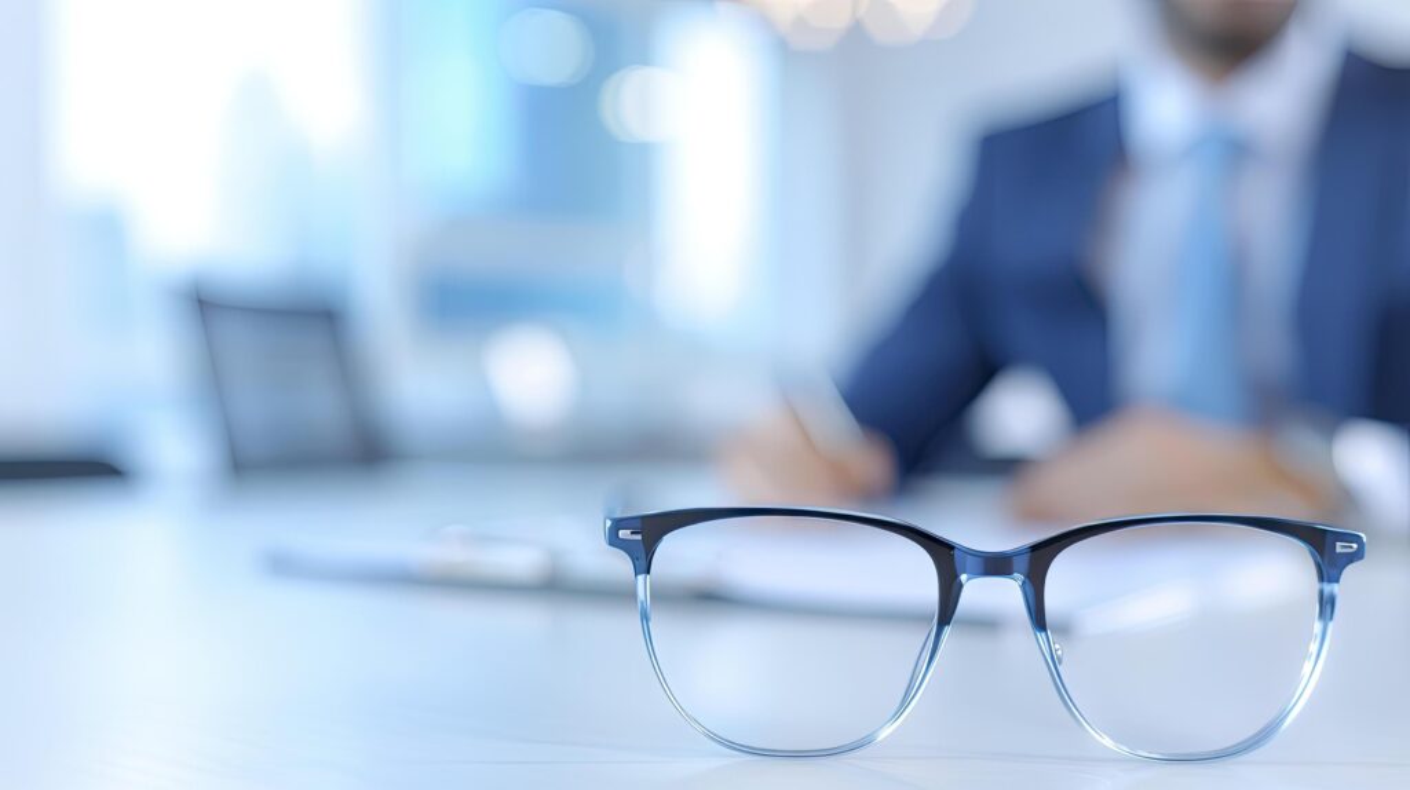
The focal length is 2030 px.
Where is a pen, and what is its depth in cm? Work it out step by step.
Position in the image: (822, 413)
Opposite edges: (793, 375), (854, 449)
Span in the image = √((854 - 793)² + (449 - 375)²) = 96 px
True span ≈ 8.7 cm
Depth = focal length · true span / span in the image = 2030 · 8.7 / 96 = 184.0 cm
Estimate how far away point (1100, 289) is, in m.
1.863
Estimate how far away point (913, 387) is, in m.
1.950
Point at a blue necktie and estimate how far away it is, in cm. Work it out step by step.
Position in the image: (1209, 295)
Opposite edges: (1209, 419), (1215, 128)
Span in the image = √((1215 - 1209)² + (419 - 128)²) = 291 px
True span ≈ 24.7 cm
Depth = focal length · true span / span in the image = 2030 · 24.7 / 291 = 172.3 cm
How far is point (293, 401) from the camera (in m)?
2.112
